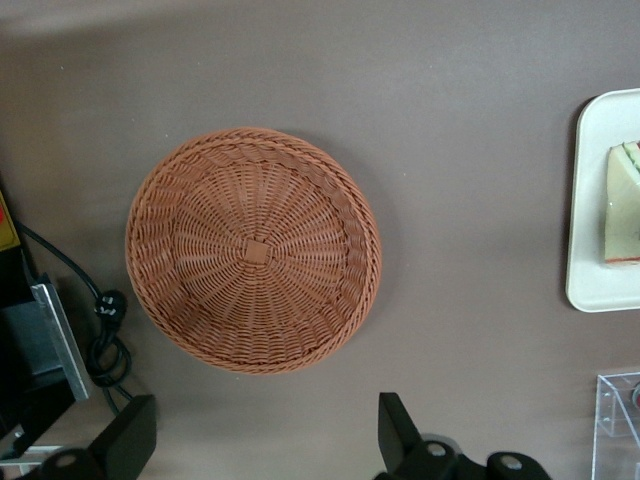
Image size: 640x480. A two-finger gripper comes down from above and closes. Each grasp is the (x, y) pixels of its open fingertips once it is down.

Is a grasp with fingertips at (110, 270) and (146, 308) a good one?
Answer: No

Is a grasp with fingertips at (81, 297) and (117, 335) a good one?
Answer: No

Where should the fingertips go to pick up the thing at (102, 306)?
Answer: [[90, 289], [128, 325]]

